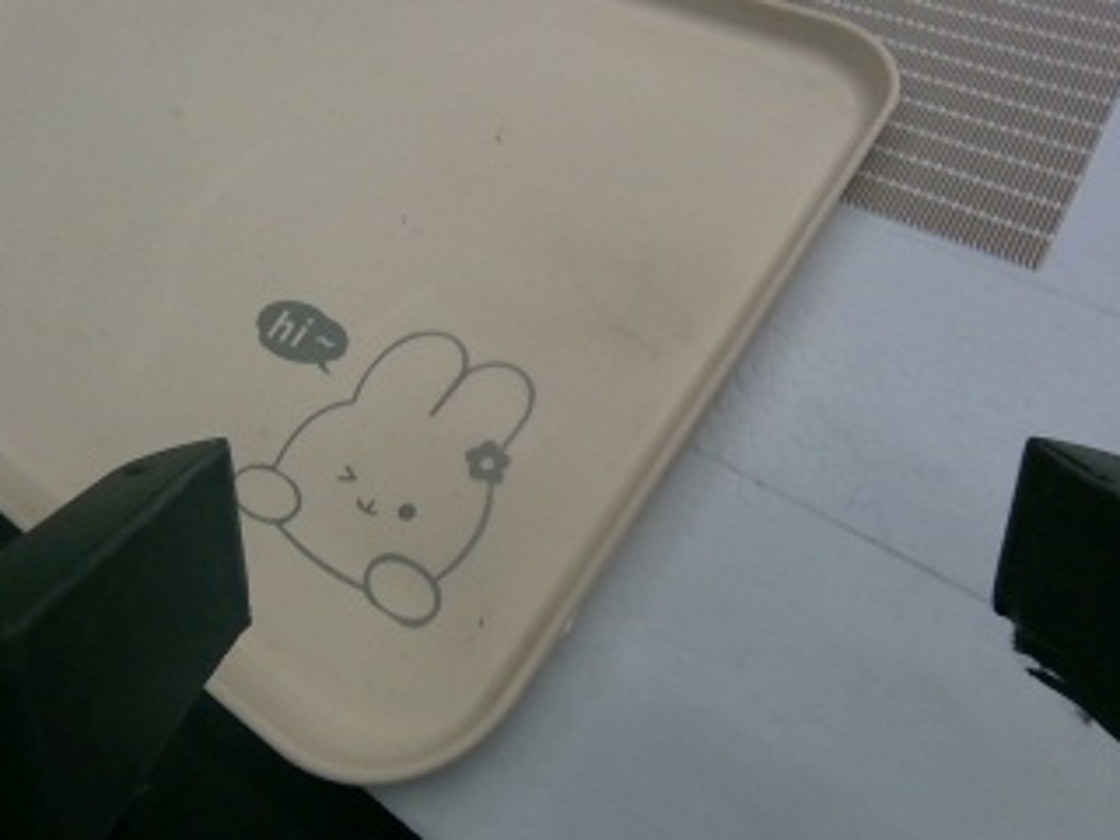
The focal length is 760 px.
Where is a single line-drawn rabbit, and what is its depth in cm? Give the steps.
Location: (379, 481)
Opposite edges: (322, 568), (470, 364)
Span in pixels = √((470 − 322)² + (568 − 364)²) = 252 px
Real span ≈ 6.6 cm
Depth = focal length × real span ÷ span in pixels = 760 × 6.6 ÷ 252 = 19.9 cm
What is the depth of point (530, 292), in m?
0.222
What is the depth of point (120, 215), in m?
0.256
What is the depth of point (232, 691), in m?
0.169
